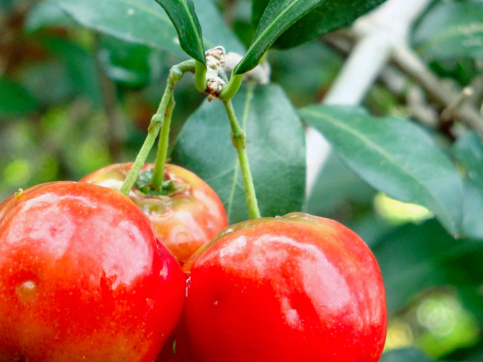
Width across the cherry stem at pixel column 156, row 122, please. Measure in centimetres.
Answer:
I'd put it at 0.1 centimeters.
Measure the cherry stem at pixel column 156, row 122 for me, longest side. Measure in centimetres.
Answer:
Maybe 1.4 centimeters.
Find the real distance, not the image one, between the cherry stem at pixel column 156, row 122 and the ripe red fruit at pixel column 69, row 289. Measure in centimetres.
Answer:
2.1 centimeters or so.
